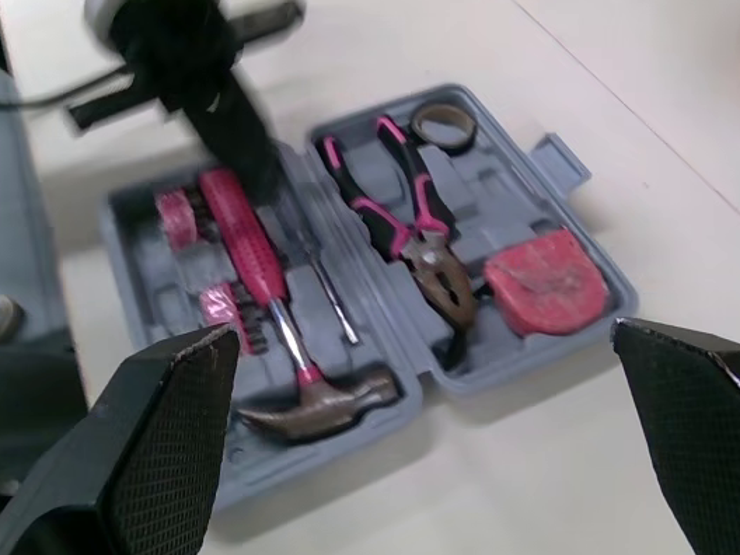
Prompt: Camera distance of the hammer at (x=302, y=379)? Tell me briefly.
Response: Roughly 26.5 centimeters.

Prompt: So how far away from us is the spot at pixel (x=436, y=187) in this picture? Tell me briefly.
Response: Close to 33.6 centimeters.

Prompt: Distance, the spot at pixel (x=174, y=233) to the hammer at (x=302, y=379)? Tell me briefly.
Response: Looks like 12.0 centimeters.

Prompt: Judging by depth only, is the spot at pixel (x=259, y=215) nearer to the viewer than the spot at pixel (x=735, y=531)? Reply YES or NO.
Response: NO

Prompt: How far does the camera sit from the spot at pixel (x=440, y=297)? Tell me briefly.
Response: Close to 29.2 centimeters.

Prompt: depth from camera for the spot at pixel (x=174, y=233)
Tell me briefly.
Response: Roughly 31.6 centimeters from the viewpoint.

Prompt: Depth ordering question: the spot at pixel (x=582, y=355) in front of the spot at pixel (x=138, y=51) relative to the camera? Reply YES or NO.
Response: NO

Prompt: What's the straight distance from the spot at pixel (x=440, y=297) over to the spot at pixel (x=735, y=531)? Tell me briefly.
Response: approx 22.6 centimeters

